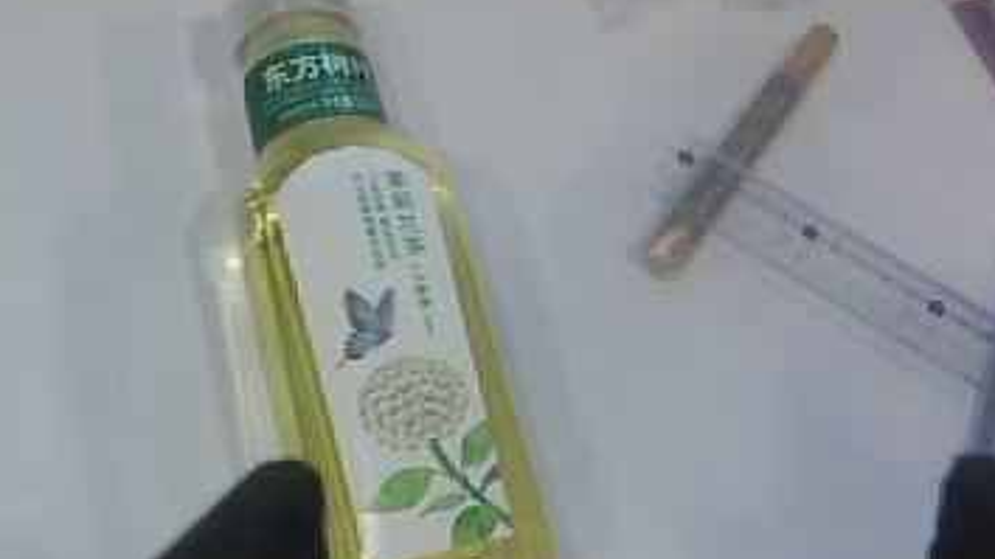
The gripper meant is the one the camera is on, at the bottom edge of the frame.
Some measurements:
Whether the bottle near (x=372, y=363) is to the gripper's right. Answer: No.
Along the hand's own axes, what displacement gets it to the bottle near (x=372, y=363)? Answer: 6.5 cm to the left, 9.9 cm down, 21.9 cm forward.
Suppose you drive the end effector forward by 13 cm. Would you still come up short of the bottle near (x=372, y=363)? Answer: Yes.
